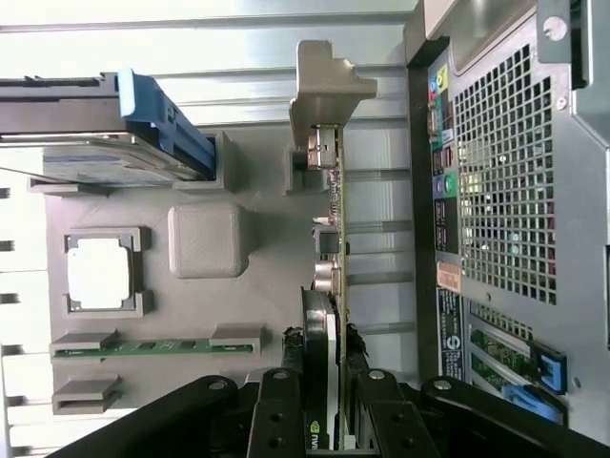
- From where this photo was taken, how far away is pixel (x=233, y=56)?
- roughly 28.5 centimeters
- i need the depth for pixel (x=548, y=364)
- roughly 15.3 centimeters
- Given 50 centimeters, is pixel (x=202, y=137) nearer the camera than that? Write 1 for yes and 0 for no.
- 1
